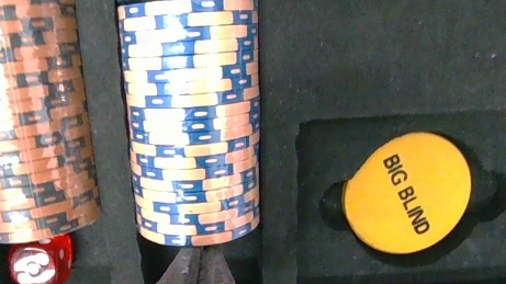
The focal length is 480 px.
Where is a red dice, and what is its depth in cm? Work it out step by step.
Location: (38, 259)
Opposite edges: (10, 271), (72, 258)
Apparent span = √((72 − 10)² + (271 − 258)²) = 63 px
Real span ≈ 2.1 cm
Distance from the camera = focal length × real span ÷ apparent span = 480 × 2.1 ÷ 63 = 16.0 cm
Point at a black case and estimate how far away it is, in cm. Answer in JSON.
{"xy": [462, 42], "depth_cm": 14.0}
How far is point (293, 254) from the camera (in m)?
0.16
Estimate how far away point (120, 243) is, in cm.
15.7
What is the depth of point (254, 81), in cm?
13.3
